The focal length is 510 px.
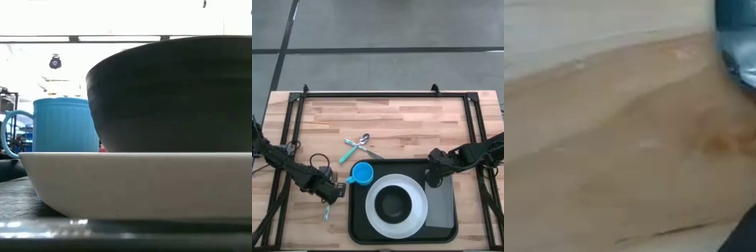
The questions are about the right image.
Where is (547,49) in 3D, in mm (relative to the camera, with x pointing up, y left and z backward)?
(12, 12, -84)

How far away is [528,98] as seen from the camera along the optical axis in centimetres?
8.7

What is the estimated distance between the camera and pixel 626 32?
84 millimetres

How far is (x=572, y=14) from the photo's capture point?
0.083 meters

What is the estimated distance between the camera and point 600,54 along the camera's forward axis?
0.085m

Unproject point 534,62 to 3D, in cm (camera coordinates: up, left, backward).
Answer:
(1.0, 1.4, -8.5)

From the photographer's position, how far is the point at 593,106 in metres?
0.088

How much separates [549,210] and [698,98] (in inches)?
1.27

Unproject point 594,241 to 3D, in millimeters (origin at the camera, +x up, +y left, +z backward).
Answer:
(-21, 6, -94)

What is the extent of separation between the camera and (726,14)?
8.2 cm

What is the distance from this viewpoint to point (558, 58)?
85 millimetres

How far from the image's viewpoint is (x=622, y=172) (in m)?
0.090

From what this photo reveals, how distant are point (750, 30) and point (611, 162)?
3.2 cm

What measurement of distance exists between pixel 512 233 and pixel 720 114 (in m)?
0.042

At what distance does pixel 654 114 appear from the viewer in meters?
0.088
